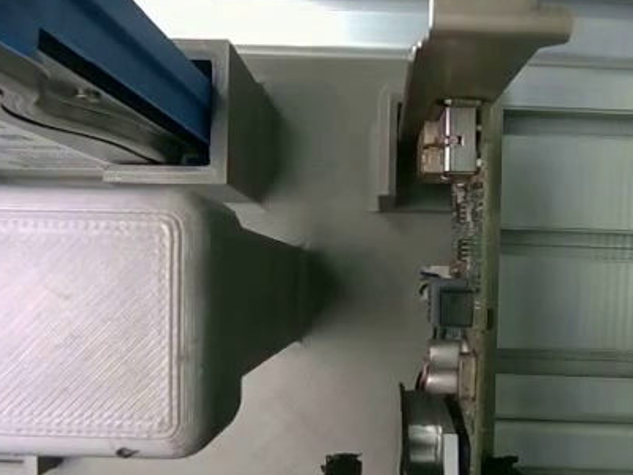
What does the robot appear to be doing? Probably handling a circuit board at a holder
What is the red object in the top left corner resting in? The object in the top left corner is blue, not red, and it sits in a grey holder.
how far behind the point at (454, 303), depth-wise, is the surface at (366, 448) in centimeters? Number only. 7.4
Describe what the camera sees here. A circuit board with a metal bracket stands on edge on the right, near a grey slotted holder. On the left are a blue object in another grey holder and a large pale block with rounded corners and a ridged surface. A grey surface lies between them, with ribbed metallic panels along the right side.
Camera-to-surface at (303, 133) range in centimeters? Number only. 20.7
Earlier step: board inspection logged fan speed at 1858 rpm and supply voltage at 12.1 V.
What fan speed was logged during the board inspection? 1858 rpm
